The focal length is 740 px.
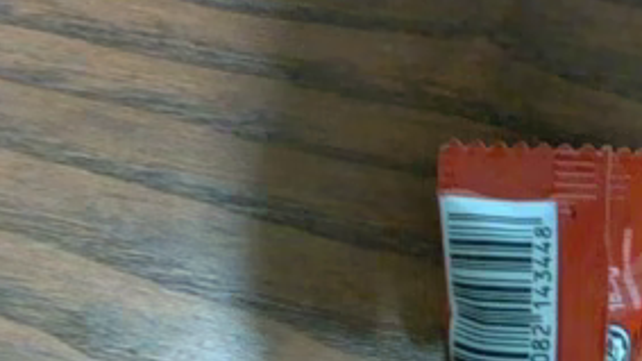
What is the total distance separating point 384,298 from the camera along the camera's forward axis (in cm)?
11.0

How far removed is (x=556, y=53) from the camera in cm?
10.2

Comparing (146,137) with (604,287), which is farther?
(146,137)

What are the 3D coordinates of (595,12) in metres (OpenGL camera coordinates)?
(0.038, 0.024, -0.101)

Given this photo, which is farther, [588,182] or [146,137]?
[146,137]

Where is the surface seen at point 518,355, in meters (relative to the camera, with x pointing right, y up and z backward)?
(0.025, -0.022, -0.092)

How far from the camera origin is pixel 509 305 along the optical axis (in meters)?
0.093

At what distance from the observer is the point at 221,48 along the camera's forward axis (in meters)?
0.111

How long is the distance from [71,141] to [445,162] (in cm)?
5.8

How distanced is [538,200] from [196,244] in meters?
0.052

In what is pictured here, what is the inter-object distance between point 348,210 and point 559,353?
1.44 inches

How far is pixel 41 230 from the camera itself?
0.119 metres

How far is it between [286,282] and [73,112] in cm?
4.2

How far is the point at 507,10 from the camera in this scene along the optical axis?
0.103 m

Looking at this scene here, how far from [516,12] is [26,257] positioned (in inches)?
3.30

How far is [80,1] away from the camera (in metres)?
0.114

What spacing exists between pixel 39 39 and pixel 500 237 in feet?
0.245

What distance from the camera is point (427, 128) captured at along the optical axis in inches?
4.19

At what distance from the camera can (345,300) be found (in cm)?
11.1

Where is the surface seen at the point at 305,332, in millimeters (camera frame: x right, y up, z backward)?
(-2, -23, -113)
